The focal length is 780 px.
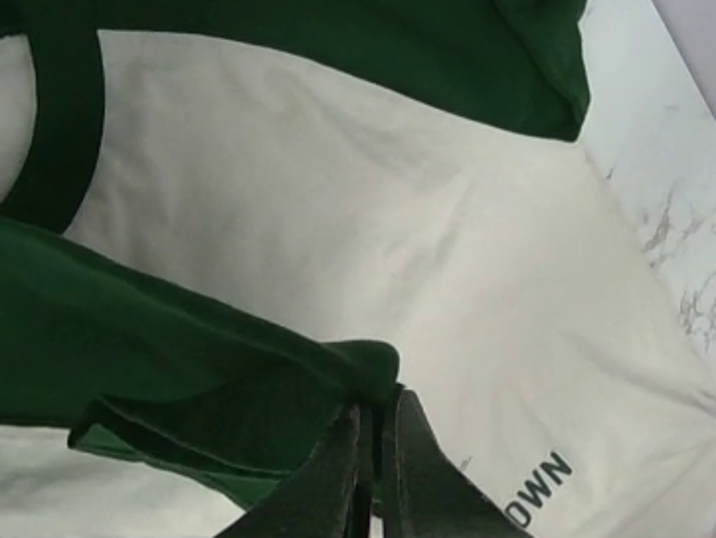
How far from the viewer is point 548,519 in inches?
20.81

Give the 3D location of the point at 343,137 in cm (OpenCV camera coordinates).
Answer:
(-0.7, -6.3, 38.1)

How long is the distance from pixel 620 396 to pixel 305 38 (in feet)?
1.116

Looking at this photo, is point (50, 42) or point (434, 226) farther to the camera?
point (434, 226)

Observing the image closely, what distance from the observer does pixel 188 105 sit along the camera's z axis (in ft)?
1.110

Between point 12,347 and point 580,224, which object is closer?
point 12,347

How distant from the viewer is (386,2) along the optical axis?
37.0 cm

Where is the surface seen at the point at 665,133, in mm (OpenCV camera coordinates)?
(201, -88, 502)

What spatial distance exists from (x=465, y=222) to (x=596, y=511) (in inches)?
10.48

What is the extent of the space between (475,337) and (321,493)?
1.209 feet

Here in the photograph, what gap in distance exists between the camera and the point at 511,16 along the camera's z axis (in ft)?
1.310

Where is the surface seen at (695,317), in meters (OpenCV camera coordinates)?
(0.251, 0.036, 0.565)

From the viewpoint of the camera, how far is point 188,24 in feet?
1.079

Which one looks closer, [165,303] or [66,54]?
[165,303]

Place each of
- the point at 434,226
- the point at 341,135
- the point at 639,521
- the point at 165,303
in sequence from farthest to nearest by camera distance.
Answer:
1. the point at 639,521
2. the point at 434,226
3. the point at 341,135
4. the point at 165,303

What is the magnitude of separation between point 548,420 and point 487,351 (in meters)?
0.082

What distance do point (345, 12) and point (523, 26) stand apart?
0.328 ft

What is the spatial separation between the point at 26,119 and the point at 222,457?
173 mm

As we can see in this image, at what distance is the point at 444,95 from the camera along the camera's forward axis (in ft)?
1.311

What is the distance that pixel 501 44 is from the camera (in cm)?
40.6

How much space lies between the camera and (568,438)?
0.520m

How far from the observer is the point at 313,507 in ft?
0.292

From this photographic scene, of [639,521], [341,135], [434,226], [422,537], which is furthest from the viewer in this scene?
[639,521]
